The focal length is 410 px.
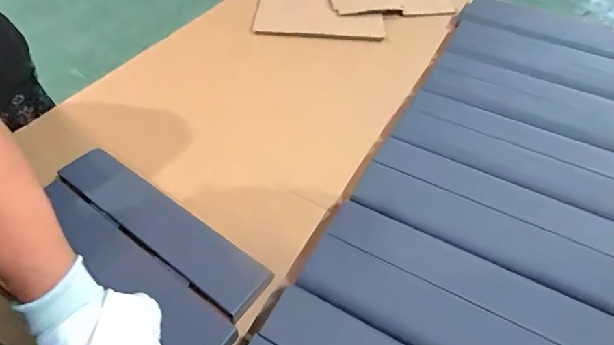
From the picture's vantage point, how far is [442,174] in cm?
60.0

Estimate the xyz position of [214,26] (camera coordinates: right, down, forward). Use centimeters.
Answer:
(-25.3, -39.7, 108.3)

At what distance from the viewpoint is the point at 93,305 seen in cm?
34.4

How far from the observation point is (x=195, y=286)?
0.449 metres

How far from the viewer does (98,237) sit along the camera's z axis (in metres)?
0.480

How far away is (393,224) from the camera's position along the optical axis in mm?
538

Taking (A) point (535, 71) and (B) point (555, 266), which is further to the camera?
(A) point (535, 71)

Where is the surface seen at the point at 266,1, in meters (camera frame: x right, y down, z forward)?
(-0.106, -0.442, 1.036)

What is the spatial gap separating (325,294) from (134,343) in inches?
8.15

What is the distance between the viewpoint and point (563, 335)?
453mm

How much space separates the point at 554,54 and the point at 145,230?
32.42 inches

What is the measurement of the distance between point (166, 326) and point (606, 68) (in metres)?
0.881

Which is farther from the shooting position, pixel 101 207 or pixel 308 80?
pixel 308 80

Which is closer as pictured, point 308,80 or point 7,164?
point 7,164

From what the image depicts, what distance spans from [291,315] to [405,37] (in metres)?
0.715

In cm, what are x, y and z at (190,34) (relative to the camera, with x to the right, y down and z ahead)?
(-31.7, -37.5, 107.8)

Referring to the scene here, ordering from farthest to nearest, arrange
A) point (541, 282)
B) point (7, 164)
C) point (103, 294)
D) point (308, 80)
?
point (308, 80) → point (541, 282) → point (103, 294) → point (7, 164)

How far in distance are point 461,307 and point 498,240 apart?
114 mm

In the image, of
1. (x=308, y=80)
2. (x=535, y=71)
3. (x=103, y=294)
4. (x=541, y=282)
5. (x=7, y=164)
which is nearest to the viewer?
(x=7, y=164)

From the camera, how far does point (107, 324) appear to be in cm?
35.2

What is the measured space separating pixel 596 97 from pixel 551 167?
21.8 cm

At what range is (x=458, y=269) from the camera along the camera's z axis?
49.6cm

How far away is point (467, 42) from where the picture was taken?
2.819 feet
